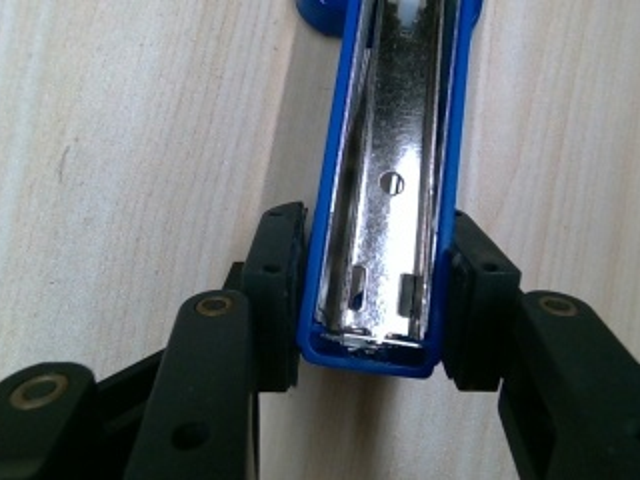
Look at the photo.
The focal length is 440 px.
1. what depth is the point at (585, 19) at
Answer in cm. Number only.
12.6
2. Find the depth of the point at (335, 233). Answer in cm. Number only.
8.2
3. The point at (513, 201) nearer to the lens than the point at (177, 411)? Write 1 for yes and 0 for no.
0
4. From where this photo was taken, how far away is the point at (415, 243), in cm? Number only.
8.1
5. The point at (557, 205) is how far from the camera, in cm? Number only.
12.0
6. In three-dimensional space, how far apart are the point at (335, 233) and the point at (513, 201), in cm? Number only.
6.3
